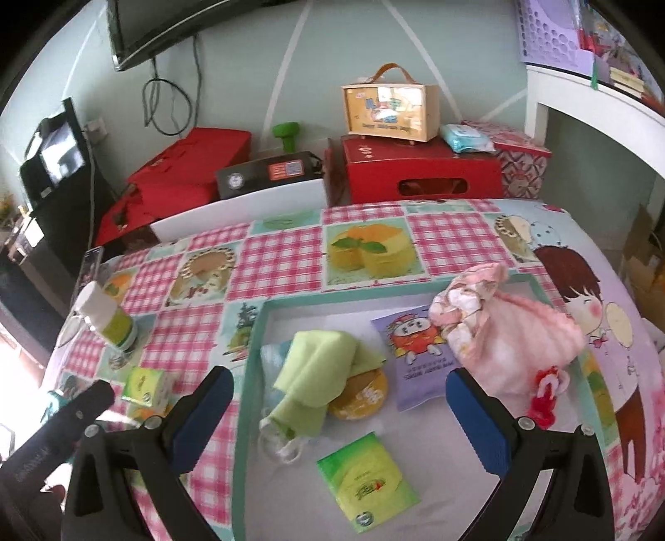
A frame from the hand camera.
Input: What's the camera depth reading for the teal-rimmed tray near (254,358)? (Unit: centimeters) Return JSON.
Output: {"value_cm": 21.4}
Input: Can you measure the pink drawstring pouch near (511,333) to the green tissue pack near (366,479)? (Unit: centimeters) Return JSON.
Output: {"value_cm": 15.4}
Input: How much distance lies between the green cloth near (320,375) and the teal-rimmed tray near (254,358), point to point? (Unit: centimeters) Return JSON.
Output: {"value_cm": 7.9}
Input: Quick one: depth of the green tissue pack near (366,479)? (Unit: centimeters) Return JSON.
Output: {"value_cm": 13.6}
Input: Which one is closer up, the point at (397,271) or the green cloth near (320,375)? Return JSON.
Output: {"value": "green cloth near (320,375)"}
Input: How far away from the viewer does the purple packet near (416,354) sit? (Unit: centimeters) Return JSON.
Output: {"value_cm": 19.6}
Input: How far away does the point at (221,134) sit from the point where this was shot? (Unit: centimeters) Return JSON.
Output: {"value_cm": 54.2}
